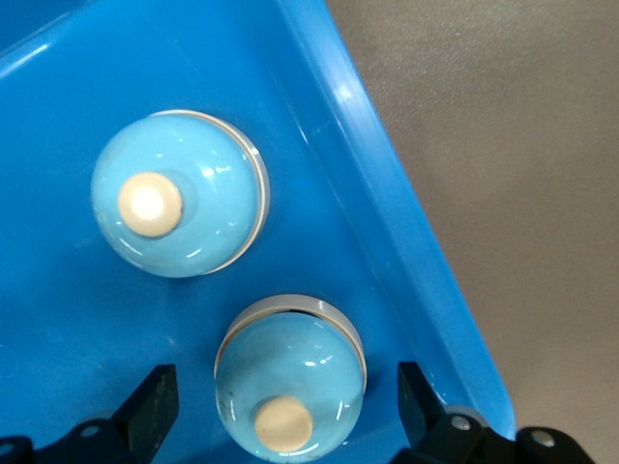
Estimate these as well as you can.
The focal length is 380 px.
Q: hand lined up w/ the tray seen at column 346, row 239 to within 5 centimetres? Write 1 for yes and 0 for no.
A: 0
